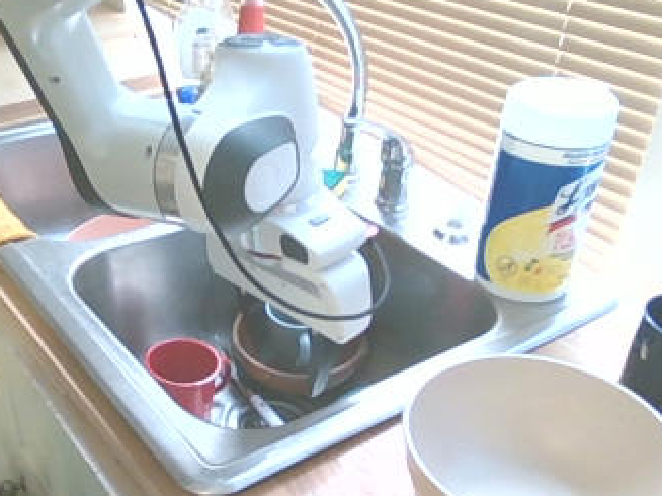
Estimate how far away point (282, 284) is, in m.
0.741
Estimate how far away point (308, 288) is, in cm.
71.0
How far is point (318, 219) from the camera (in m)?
0.675
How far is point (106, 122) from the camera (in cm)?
61.3
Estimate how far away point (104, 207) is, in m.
0.651
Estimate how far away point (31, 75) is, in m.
0.559
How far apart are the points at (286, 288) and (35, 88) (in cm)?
28.7
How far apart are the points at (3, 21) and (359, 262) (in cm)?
33.8
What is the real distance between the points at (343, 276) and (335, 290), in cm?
1.4
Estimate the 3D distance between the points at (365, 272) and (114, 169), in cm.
23.1
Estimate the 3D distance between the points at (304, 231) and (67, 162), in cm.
20.1
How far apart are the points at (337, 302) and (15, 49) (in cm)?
32.0
